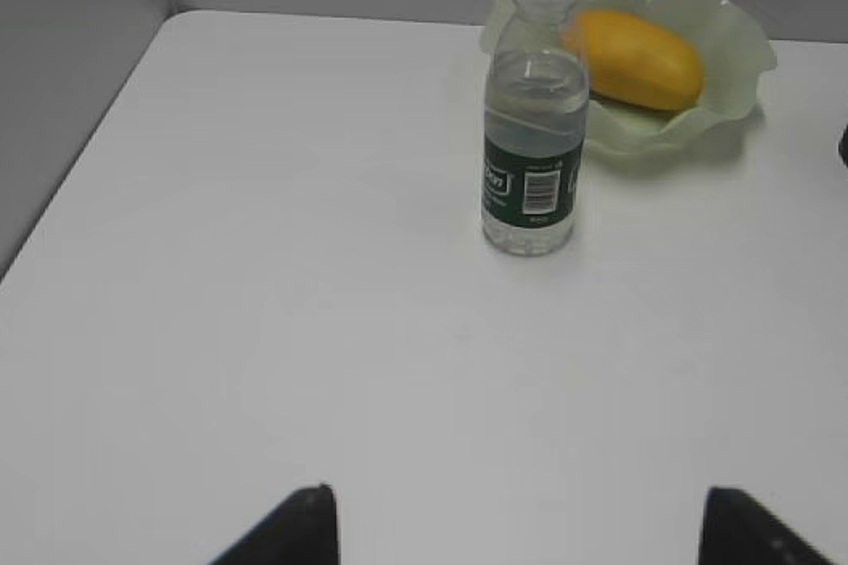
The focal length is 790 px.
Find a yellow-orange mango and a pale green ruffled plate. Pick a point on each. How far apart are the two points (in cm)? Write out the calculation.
Yellow-orange mango: pixel (636, 58), depth ≈ 58.0 cm
Pale green ruffled plate: pixel (732, 87), depth ≈ 59.3 cm
Difference across the image ≈ 7.6 cm
Depth difference = 59.3 − 58.0 = 1.3 cm
Distance = √(difference across the image² + depth difference²) = √(7.6² + 1.3²) = 7.7 cm
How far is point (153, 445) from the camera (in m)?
0.402
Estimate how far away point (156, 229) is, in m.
0.506
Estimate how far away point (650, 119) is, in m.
0.602
